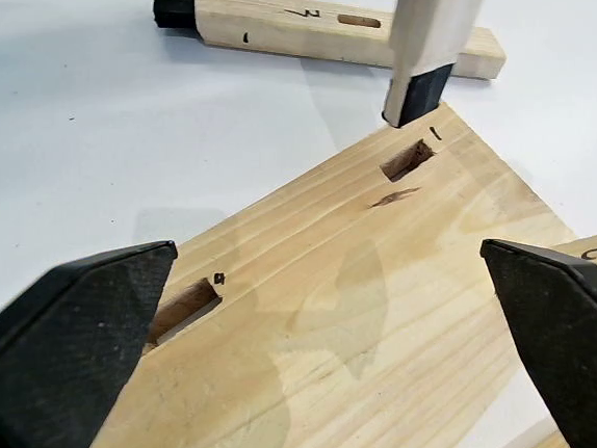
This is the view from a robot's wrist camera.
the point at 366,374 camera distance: 129 millimeters
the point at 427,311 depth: 142 millimeters
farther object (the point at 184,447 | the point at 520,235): the point at 520,235
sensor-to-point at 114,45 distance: 219 millimeters
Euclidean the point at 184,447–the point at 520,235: 183 millimeters
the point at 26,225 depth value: 169 millimeters
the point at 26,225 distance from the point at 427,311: 202 millimeters
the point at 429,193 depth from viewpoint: 168 millimeters
